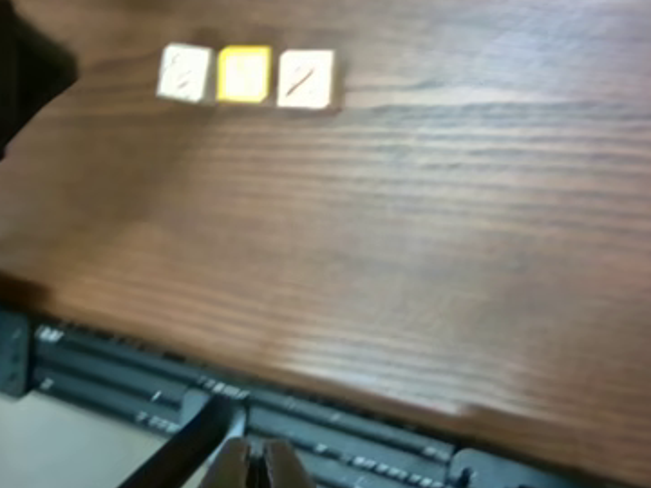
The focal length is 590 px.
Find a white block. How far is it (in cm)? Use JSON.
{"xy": [183, 75], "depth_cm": 35.9}
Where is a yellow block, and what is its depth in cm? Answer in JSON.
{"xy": [245, 60], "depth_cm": 34.5}
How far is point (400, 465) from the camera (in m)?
0.353
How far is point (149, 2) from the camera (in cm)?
39.3
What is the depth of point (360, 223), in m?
0.364
